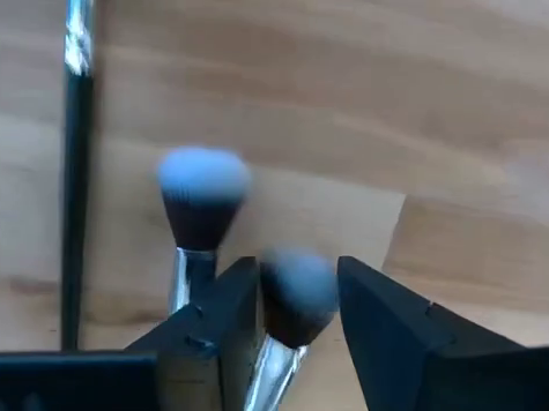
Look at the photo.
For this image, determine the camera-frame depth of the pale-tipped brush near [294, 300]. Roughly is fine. around 4 inches
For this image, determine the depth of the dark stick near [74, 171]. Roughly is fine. around 4 inches
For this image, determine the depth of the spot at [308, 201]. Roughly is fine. around 4 inches
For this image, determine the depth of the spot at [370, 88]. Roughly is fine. around 4 inches
